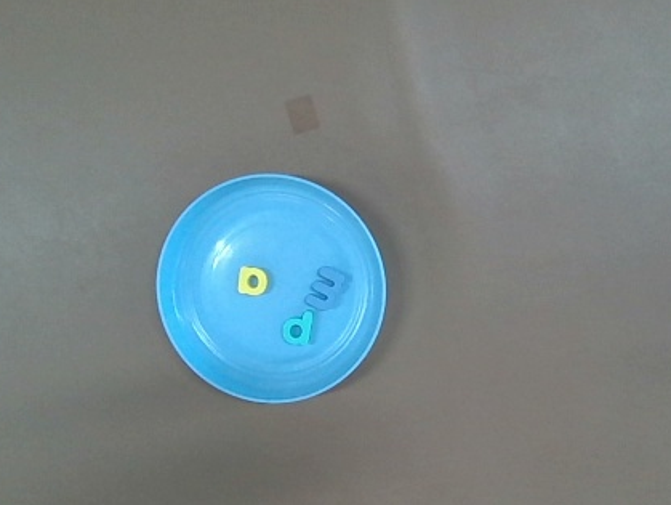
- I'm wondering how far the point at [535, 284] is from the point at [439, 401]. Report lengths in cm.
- Around 13.7 cm
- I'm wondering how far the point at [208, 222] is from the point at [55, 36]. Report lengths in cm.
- Around 21.0 cm
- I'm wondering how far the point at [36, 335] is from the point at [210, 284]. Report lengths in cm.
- Around 17.3 cm
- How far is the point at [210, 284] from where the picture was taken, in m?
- Around 0.562 m
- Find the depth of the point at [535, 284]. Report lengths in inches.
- Around 21.2 in
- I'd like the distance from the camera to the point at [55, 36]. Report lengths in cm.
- Around 57.4 cm
